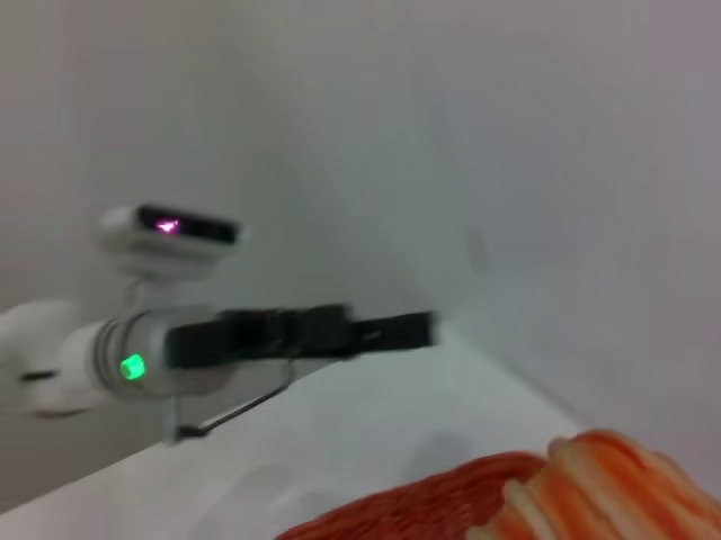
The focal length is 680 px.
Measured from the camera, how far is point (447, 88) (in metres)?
0.580

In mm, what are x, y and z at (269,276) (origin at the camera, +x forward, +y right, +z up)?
(954, -138, -6)

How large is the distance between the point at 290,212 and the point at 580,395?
18.62 inches

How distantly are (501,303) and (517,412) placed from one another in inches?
4.03

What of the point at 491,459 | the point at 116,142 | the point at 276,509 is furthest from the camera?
the point at 116,142

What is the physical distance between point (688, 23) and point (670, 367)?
22.6 centimetres

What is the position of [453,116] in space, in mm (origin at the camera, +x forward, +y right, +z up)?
(590, 74, 134)

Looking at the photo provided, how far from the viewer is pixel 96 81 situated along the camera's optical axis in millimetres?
767

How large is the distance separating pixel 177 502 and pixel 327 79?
466 mm

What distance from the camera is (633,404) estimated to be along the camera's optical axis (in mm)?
525

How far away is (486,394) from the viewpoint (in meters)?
0.678

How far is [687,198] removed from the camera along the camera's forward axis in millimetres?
414

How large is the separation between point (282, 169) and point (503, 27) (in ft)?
1.454

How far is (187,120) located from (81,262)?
0.214 m

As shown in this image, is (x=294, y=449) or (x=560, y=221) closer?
(x=560, y=221)

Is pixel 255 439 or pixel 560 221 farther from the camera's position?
pixel 255 439

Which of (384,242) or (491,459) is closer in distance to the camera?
(491,459)

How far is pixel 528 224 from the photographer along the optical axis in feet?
1.832

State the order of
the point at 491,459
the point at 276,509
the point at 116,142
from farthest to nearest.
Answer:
the point at 116,142
the point at 276,509
the point at 491,459

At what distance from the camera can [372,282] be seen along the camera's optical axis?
0.871m

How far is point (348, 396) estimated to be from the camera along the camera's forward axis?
753mm

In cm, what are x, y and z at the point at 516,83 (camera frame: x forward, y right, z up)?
(50.8, 11.0, 14.0)

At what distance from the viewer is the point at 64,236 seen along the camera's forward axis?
0.811 m
